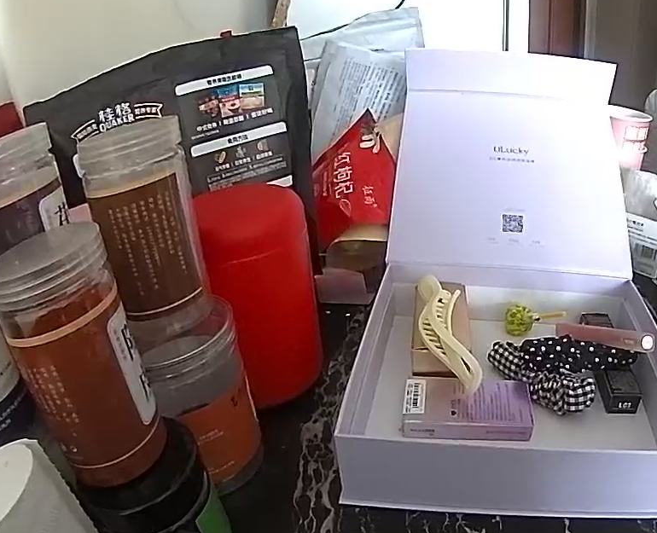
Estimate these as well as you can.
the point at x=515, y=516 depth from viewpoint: 274 millimeters.
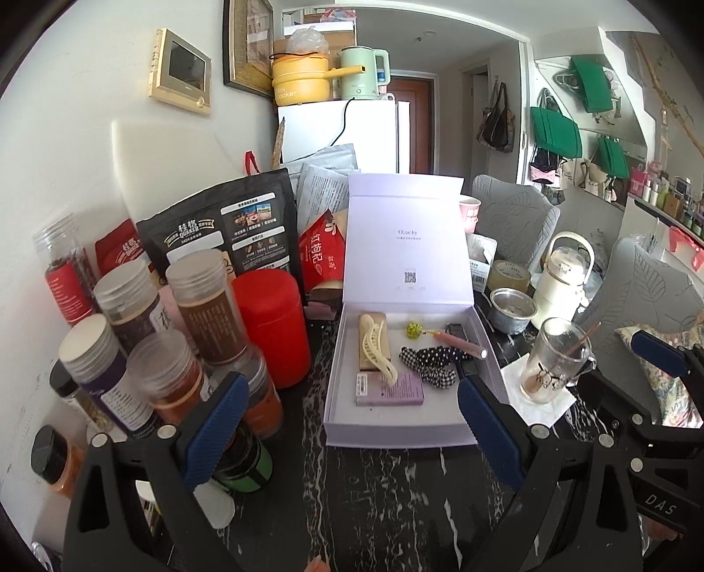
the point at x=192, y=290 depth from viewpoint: 203 millimeters.
